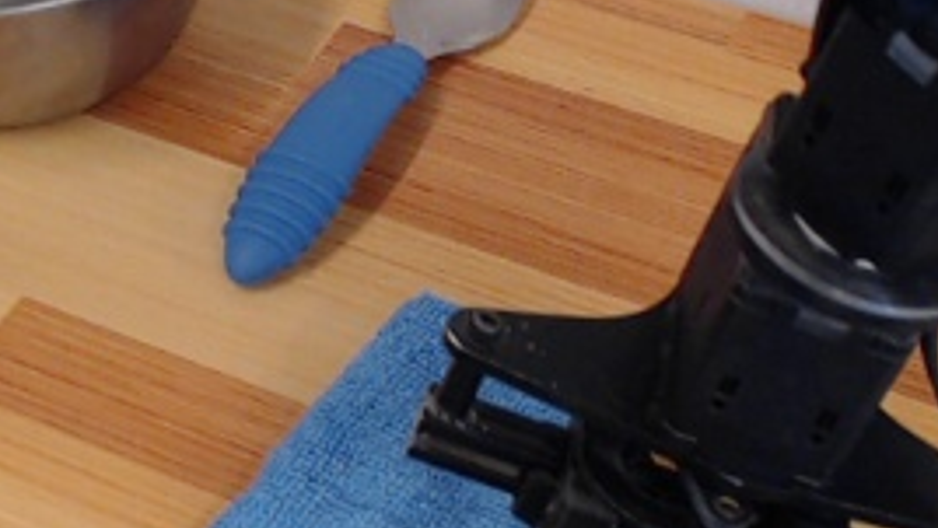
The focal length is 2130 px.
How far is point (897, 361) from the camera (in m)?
0.328
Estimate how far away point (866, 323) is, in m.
0.314
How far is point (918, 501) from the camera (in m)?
0.351
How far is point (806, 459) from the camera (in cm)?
34.2
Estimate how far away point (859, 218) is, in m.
0.313
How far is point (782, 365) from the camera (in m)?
0.332
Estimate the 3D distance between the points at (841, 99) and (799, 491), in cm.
7.0
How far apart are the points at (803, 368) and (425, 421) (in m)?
0.066
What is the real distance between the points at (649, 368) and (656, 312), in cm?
1.6
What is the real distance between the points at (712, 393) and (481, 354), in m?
0.038
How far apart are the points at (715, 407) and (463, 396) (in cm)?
4.4
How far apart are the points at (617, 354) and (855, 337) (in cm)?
4.6
